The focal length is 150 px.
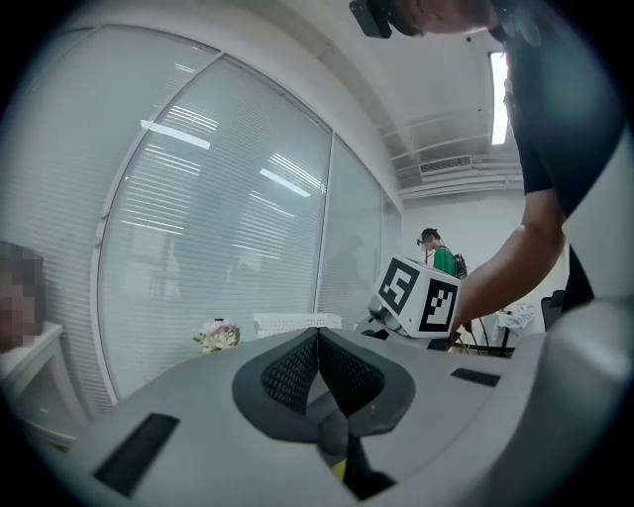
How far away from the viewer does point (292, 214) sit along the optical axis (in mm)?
862

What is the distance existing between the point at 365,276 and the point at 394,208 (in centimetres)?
152.1

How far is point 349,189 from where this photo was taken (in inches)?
50.77

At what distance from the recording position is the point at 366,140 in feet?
5.35

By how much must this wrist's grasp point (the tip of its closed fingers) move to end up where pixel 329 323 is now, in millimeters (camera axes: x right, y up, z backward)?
(41, -247, -506)

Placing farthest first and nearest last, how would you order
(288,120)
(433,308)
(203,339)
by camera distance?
(288,120)
(203,339)
(433,308)

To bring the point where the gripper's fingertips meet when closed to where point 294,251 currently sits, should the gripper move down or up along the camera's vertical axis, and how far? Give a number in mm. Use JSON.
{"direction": "up", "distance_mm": 75}

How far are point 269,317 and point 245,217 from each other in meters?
0.47

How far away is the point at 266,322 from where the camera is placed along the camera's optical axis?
531 mm

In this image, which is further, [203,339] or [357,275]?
[357,275]

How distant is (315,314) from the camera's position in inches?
24.77

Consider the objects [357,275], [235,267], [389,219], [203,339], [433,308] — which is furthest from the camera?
[389,219]

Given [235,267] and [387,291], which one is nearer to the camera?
[387,291]

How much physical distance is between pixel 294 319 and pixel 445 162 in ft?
9.71

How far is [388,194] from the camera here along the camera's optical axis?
2.09 meters

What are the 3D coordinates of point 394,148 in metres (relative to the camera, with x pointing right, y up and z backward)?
(1.408, 1.962, -2.227)

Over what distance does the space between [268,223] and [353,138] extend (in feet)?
4.77

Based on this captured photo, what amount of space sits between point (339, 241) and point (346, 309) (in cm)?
59.4

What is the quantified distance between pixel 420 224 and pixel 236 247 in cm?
307.8

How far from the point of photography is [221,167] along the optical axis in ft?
1.86

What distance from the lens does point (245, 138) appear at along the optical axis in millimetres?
628

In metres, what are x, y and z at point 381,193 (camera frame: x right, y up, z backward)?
(0.882, 0.845, -1.891)

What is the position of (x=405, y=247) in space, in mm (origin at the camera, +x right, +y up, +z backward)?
(1669, 144, -2611)

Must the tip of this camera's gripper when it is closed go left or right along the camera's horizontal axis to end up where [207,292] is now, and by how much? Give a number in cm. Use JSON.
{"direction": "left", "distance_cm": 47.9}

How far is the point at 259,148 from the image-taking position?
689 millimetres

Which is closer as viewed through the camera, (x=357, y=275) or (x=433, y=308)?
(x=433, y=308)

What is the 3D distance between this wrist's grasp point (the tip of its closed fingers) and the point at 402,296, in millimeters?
86
